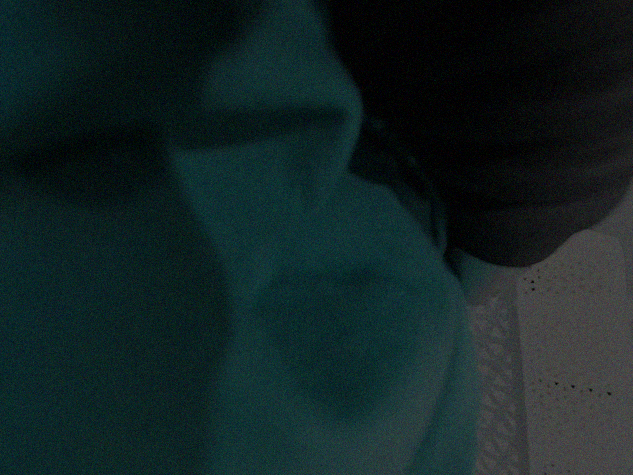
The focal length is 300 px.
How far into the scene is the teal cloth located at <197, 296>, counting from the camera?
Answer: 51 mm
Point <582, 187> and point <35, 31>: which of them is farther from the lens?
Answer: point <582, 187>
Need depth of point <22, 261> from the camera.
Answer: 44 mm
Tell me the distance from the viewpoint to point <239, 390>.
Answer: 51 mm
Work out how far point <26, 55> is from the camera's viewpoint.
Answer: 44 mm
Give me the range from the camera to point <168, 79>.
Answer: 50 mm
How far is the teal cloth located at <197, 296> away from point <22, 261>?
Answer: 25 mm
